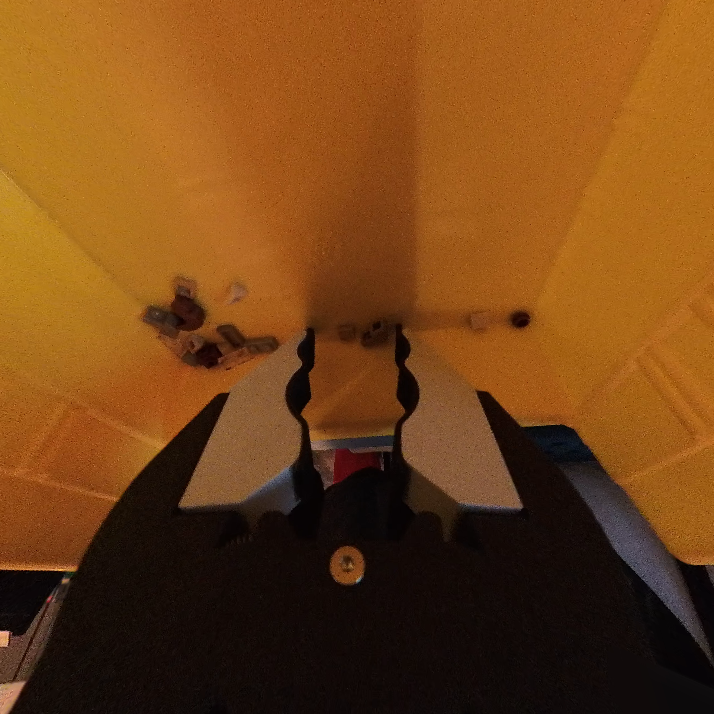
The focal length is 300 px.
Q: Estimate the distance that separates the spot at pixel (101, 314) and the spot at pixel (394, 219). Use centimeters. Answer in JSON.
A: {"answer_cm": 12.8}
Q: Measure how far the spot at pixel (378, 607) and the spot at pixel (675, 322) are from each other. Use centimeters. Answer in JSON.
A: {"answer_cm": 9.7}
Q: What's the range from the camera to the spot at pixel (149, 711)? Use centimeters. Answer in JSON.
A: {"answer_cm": 3.7}
Q: Compute the depth of the spot at pixel (675, 322) in camera coordinates. Use centimeters. Answer in JSON.
A: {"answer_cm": 7.7}
